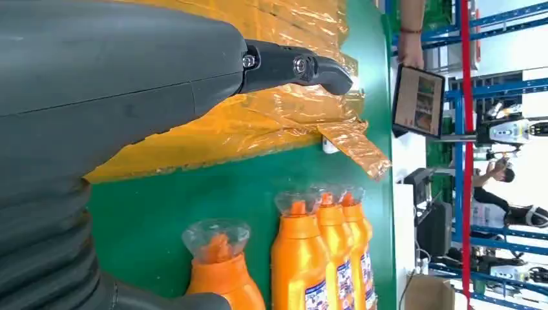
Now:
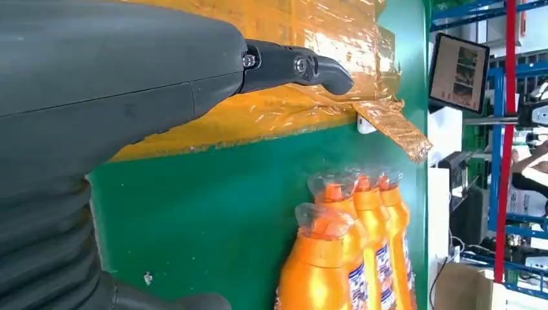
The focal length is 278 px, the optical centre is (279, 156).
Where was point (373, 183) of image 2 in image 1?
[336, 199]
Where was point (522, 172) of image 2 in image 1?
[483, 186]
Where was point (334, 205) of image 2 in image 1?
[299, 220]
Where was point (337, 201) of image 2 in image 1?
[302, 217]
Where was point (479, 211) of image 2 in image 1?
[442, 224]
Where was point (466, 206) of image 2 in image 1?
[431, 219]
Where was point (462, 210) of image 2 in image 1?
[427, 224]
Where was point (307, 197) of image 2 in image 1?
[274, 213]
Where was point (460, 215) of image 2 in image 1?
[425, 228]
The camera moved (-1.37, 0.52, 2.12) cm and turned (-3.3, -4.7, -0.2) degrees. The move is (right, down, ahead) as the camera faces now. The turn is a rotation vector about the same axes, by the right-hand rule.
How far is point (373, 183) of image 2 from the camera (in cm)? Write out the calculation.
Match in image 1: (336, 199)
Lens distortion: small
With the camera's turn undone = (336, 199) rotated by (3.3, 4.7, 0.2) degrees = (360, 184)
Shift in x = 360 - 373 = -13 px
Pixels from centre = 360 - 279 = 81 px
Depth = (focal length * move right - pixels from centre * move ahead) / shift = (278 * (-1.37) - 81 * 2.12) / (-13) = (-380.86 - 171.72) / (-13) = -552.58 / (-13) = 42.5 cm
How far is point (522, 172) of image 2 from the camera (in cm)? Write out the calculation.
Match in image 1: (483, 186)
Lens distortion: small
With the camera's turn undone = (483, 186) rotated by (3.3, 4.7, 0.2) degrees = (519, 172)
Shift in x = 519 - 522 = -3 px, too small to triangulate
Depth: about 212.9 cm
